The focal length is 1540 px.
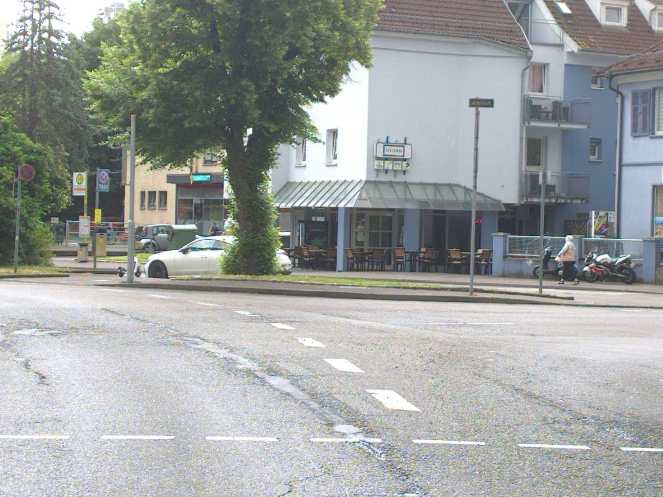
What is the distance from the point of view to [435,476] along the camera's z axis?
9.22m

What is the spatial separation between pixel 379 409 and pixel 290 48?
28.2m

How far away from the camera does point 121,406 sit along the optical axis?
12.2 m

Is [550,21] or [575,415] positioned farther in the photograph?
[550,21]

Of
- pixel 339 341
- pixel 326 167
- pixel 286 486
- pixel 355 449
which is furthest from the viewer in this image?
pixel 326 167

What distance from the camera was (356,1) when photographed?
33660 millimetres

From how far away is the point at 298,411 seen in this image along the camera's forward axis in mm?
12137

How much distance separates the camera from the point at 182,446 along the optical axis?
10188 millimetres

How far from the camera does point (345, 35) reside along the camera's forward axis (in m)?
34.1

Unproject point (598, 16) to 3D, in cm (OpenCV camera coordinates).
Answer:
(1071, -925, 6174)

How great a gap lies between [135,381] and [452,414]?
332 cm

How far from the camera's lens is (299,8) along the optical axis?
38535 mm

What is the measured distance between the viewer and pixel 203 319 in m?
23.1

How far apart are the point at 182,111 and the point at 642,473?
2926cm

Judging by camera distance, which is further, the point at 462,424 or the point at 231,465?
the point at 462,424

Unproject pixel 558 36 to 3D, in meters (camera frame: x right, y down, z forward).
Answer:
(9.09, -8.42, 61.57)

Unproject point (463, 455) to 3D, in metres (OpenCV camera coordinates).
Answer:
(0.86, 1.35, 10.11)

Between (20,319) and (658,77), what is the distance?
1403 inches

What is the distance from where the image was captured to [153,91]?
38519 millimetres

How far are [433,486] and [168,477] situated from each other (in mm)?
1536

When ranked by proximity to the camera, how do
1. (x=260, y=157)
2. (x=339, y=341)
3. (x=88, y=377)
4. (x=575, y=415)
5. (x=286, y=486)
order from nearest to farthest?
1. (x=286, y=486)
2. (x=575, y=415)
3. (x=88, y=377)
4. (x=339, y=341)
5. (x=260, y=157)

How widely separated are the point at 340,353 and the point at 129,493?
931 centimetres

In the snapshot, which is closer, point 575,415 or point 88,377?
point 575,415
